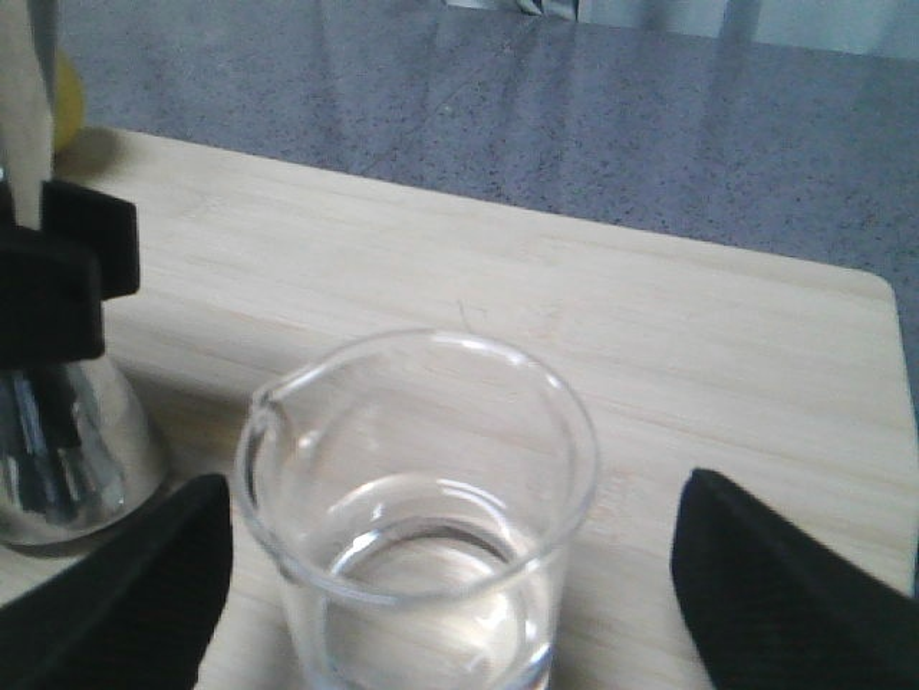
Before approaching the yellow lemon, the arm must first move 15.1 cm left and 6.1 cm up.
Looking down the gripper's axis, the fingertips are behind the yellow lemon by 19.3 cm.
